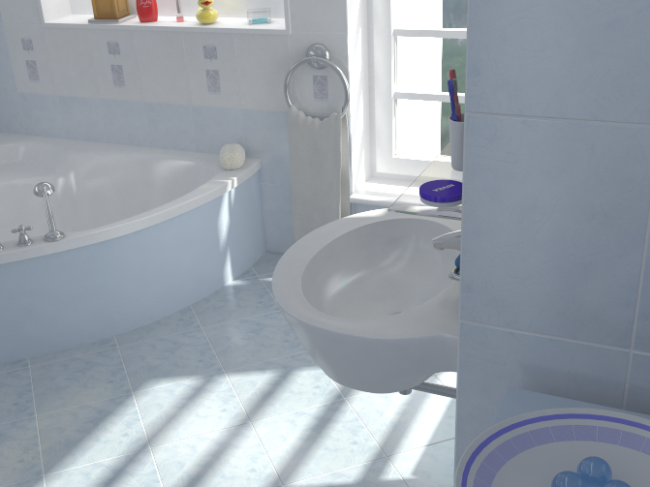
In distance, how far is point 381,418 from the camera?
109 inches

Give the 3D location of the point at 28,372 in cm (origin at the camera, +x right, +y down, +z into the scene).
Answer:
(-110, 48, 310)

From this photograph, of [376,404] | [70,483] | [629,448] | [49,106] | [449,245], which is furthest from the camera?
[49,106]

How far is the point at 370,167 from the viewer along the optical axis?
3797 mm

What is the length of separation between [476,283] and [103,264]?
7.07 feet

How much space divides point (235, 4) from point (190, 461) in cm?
204

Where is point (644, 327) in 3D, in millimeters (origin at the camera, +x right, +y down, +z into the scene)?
(450, 119, 1234)

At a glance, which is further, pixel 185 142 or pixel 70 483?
pixel 185 142

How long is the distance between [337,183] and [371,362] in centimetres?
195

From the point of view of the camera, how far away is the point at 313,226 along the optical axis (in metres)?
3.71

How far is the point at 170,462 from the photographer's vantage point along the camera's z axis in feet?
8.56

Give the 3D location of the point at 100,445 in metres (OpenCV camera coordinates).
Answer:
(-0.72, 0.65, 2.69)

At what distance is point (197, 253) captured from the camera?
3.48 m

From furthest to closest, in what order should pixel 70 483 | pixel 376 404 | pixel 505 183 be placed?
pixel 376 404 > pixel 70 483 > pixel 505 183

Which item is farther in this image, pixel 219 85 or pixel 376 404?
pixel 219 85

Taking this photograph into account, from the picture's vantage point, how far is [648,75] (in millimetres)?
1099

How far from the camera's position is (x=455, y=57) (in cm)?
345

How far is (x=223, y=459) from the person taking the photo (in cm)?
261

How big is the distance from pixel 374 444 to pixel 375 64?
5.39ft

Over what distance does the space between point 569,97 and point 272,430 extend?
1838 millimetres

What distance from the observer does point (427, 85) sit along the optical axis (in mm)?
3538

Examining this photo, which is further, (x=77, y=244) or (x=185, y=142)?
(x=185, y=142)

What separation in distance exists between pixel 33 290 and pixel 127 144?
1.14 metres
